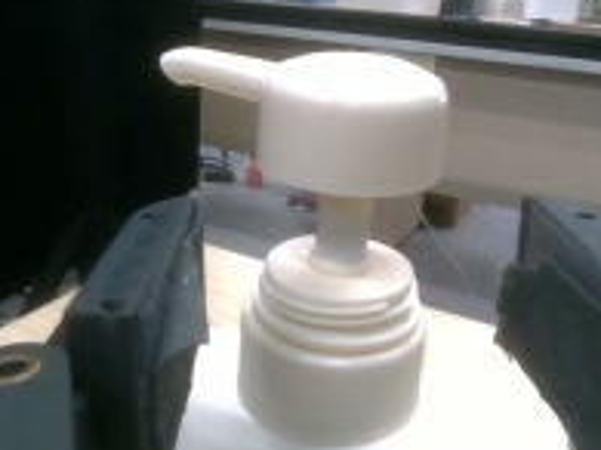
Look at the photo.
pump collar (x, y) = <331, 340>
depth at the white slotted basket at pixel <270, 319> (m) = No white slotted basket in this image.
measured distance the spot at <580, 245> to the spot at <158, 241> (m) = 0.054
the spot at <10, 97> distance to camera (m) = 1.363
